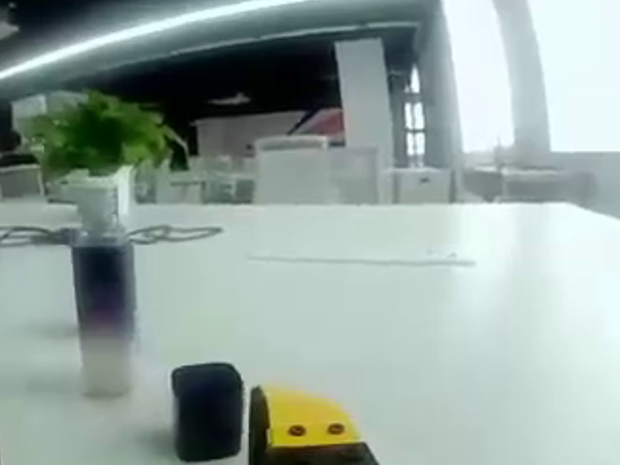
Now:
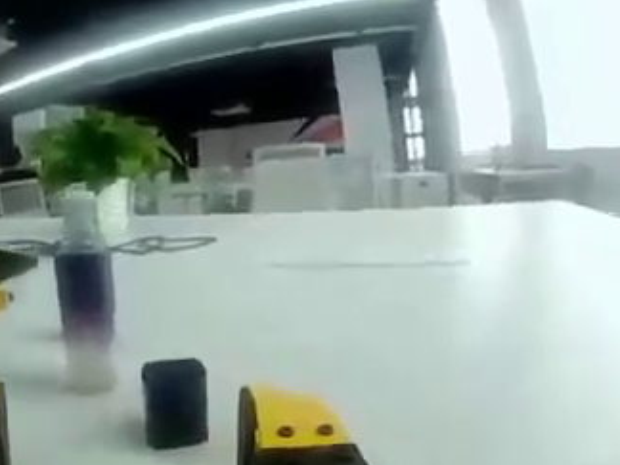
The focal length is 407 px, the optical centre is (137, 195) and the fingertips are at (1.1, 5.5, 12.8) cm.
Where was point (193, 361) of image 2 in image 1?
[224, 366]
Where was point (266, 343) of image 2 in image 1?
[273, 340]
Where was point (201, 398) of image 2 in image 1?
[236, 406]
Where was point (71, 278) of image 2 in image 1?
[89, 272]
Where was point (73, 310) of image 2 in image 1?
[92, 308]
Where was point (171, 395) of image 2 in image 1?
[205, 403]
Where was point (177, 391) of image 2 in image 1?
[213, 400]
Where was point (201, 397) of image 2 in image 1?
[236, 404]
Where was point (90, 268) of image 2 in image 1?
[112, 263]
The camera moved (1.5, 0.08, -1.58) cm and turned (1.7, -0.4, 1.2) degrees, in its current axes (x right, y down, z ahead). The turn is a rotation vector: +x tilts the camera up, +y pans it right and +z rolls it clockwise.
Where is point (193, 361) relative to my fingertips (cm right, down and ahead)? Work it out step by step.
Match in image 1: (224, 366)
Lens distortion: too large to triangulate
Depth ≈ 17.8 cm
Right of the camera ≈ 2.6 cm
Down from the camera ≈ 7.8 cm
From the fingertips = (right, down, depth) − fingertips = (2.6, 7.8, 17.8) − (1.1, 5.5, 12.8) = (1.5, 2.3, 5.0) cm
Between the fingers? no
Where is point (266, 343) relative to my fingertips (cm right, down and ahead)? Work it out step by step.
Match in image 1: (273, 340)
Lens distortion: too large to triangulate
Depth ≈ 26.7 cm
Right of the camera ≈ 9.3 cm
Down from the camera ≈ 10.6 cm
From the fingertips = (right, down, depth) − fingertips = (9.3, 10.6, 26.7) − (1.1, 5.5, 12.8) = (8.2, 5.1, 13.9) cm
Between the fingers? no
